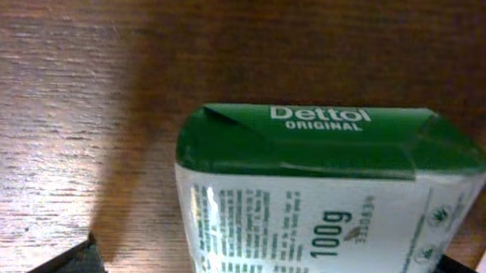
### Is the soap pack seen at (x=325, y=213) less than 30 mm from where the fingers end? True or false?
False

